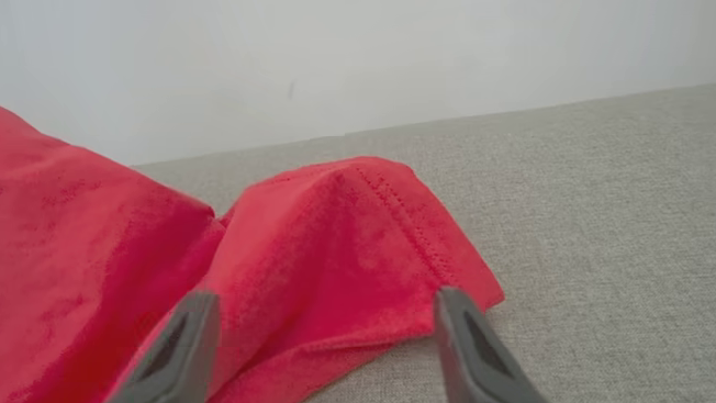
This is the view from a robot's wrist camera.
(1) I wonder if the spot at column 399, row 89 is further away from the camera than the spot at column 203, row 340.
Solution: Yes.
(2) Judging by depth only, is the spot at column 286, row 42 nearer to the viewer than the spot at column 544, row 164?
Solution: No.
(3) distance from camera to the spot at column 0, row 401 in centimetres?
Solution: 15.8 cm.
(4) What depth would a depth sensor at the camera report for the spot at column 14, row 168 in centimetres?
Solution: 21.0 cm.
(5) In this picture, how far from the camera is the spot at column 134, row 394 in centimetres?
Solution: 7.9 cm.
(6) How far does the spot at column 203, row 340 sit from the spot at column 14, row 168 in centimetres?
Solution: 15.9 cm.
